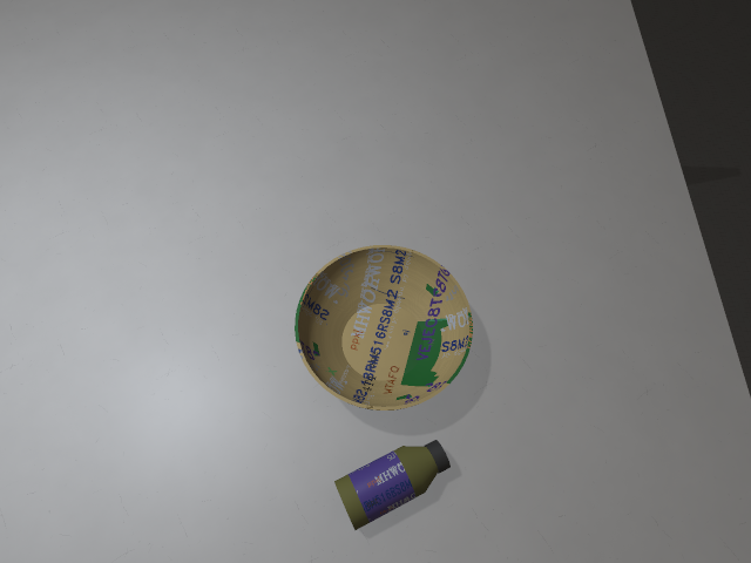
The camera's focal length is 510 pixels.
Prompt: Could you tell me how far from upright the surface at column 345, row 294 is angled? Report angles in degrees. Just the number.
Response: 44

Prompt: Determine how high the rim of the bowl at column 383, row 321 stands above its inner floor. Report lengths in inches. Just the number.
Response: 2.3

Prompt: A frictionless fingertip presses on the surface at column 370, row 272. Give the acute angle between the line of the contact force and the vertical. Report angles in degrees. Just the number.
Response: 52

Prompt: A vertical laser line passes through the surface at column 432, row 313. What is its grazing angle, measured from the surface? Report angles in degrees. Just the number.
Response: 45

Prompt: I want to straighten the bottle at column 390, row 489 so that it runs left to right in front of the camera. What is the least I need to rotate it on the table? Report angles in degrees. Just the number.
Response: 26

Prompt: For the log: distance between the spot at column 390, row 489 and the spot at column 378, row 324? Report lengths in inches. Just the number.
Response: 7.5

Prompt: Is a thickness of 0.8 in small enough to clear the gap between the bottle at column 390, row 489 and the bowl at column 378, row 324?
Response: Yes.

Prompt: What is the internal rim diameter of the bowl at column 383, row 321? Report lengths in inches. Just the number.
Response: 7.1

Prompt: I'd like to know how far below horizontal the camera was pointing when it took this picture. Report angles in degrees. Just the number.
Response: 63

